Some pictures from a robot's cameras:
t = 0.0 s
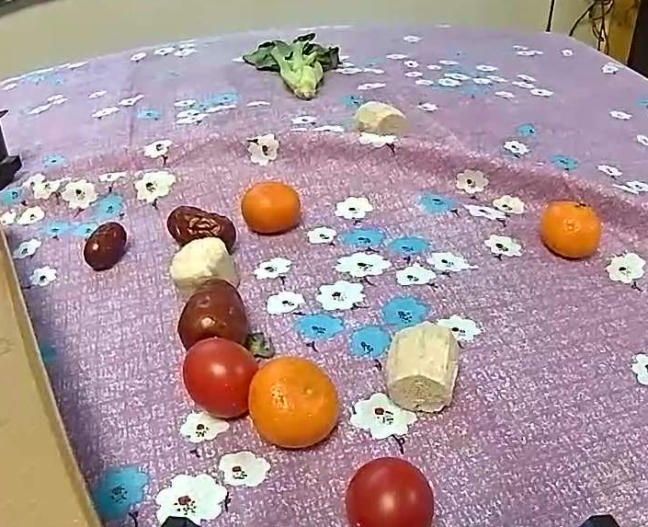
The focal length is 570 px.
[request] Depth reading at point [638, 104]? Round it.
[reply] Approximately 0.57 m.
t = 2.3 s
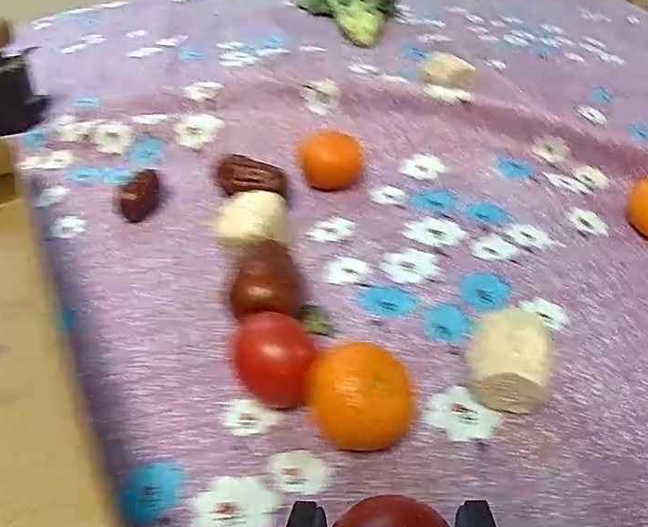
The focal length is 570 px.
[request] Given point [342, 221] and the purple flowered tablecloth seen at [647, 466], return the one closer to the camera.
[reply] The purple flowered tablecloth seen at [647, 466].
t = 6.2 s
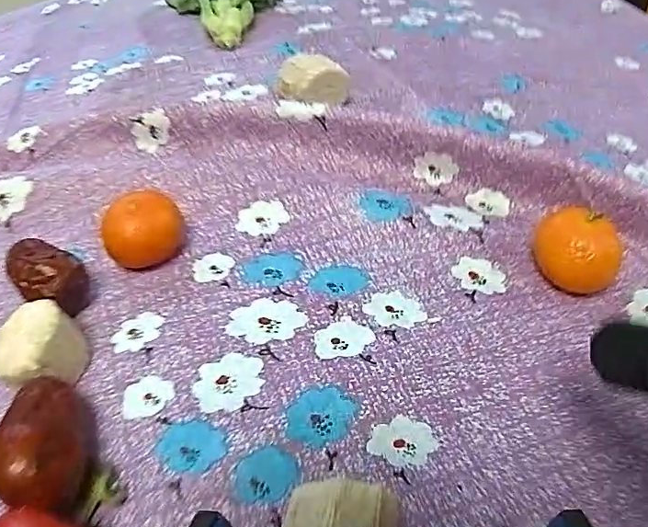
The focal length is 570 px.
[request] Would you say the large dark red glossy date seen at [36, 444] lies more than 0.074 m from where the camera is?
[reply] Yes.
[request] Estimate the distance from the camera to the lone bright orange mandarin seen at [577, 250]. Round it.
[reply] Approximately 0.20 m.
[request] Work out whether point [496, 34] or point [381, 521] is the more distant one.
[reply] Point [496, 34].
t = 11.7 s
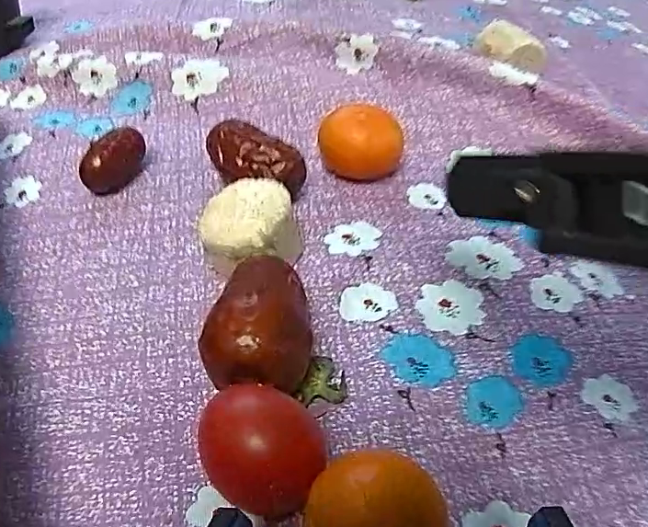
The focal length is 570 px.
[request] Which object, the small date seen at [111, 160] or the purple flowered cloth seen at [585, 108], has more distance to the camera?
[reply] The purple flowered cloth.
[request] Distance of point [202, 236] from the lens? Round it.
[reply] Approximately 0.18 m.
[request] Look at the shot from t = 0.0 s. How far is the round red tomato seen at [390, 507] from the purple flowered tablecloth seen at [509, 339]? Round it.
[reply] Approximately 0.12 m.
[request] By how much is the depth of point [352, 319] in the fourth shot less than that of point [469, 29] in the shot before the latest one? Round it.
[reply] 0.26 m.
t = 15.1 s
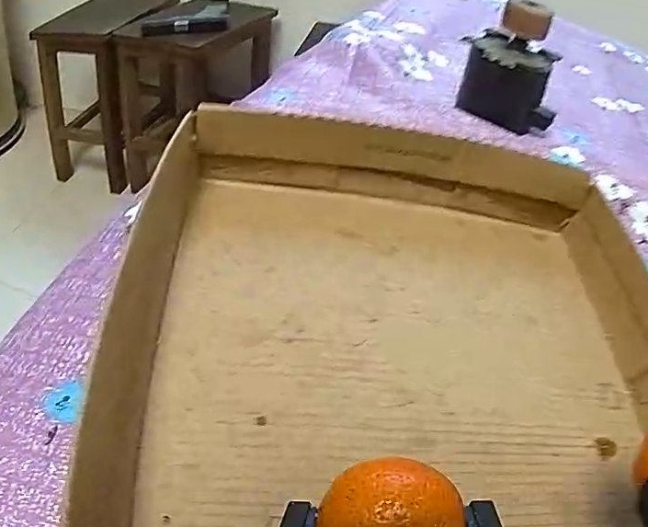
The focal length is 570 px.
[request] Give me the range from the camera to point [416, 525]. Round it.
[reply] Approximately 0.10 m.
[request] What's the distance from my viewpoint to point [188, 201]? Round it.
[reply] Approximately 0.25 m.
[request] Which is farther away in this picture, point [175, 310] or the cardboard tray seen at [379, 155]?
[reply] The cardboard tray seen at [379, 155].
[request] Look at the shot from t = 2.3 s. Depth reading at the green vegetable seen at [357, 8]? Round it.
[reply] Approximately 0.50 m.
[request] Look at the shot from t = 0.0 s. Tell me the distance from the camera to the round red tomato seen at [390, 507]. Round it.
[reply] Approximately 0.16 m.
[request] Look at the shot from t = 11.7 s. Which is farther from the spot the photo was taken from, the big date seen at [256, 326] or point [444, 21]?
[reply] Point [444, 21].
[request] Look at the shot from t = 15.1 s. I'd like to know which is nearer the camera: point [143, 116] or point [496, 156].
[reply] Point [496, 156].
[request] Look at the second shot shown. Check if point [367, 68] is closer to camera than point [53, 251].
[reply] No.
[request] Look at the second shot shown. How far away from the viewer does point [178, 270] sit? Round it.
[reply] Approximately 0.25 m.
